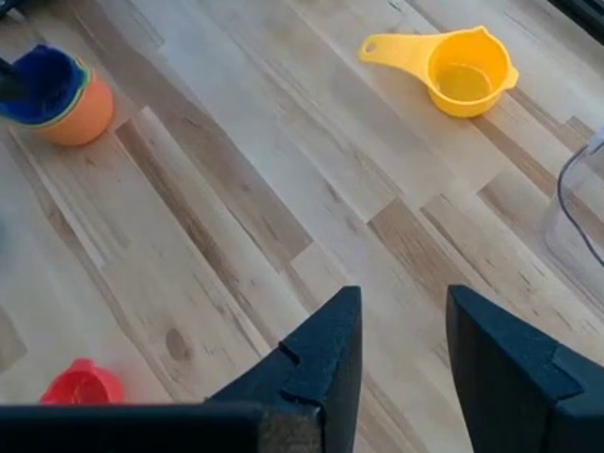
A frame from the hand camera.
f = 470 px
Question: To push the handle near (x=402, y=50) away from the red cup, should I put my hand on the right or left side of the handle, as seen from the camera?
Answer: left

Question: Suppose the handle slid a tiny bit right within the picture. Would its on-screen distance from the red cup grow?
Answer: yes

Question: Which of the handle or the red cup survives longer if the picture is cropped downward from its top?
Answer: the red cup

